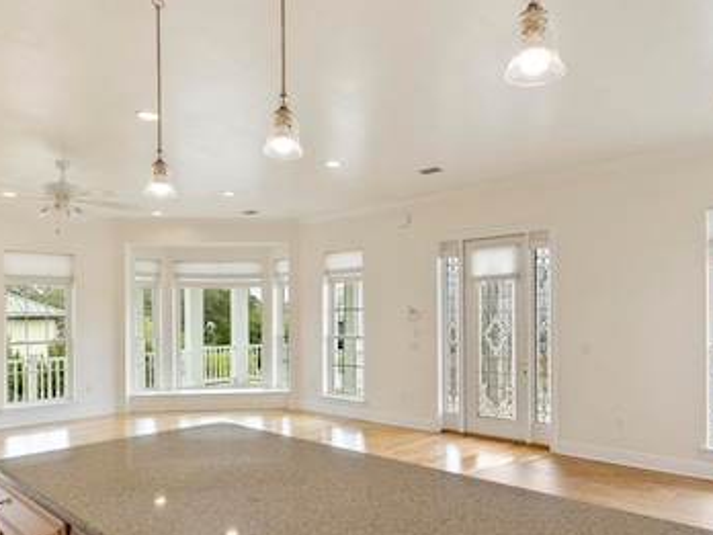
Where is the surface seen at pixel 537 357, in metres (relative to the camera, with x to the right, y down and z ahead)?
(1.93, 0.95, 6.16)

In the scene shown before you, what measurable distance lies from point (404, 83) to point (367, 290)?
14.8ft

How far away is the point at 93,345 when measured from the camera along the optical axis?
8660mm

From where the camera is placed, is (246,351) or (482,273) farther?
(246,351)

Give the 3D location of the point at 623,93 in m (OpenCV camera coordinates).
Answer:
(1.70, -1.10, 3.74)

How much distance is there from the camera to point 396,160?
18.1ft

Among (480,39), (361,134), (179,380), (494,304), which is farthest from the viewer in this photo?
(179,380)

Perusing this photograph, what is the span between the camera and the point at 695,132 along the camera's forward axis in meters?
4.50

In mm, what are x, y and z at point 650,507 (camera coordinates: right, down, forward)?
(2097, 1705, 4021)

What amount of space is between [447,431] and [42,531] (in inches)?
213

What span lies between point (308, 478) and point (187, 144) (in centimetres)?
365

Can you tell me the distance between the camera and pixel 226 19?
9.62ft

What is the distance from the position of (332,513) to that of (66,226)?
313 inches

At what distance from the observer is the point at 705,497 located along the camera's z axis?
4.20m

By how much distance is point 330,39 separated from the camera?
3117 mm

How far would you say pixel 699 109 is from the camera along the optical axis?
13.1 feet

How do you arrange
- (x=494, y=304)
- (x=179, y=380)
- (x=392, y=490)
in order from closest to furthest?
(x=392, y=490), (x=494, y=304), (x=179, y=380)

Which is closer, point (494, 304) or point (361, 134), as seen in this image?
point (361, 134)

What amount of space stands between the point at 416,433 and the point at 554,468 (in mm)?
2006

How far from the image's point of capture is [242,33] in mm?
3077

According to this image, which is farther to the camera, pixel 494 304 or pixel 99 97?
pixel 494 304

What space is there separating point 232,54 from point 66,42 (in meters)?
0.79

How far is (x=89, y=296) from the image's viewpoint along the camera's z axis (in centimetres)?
867
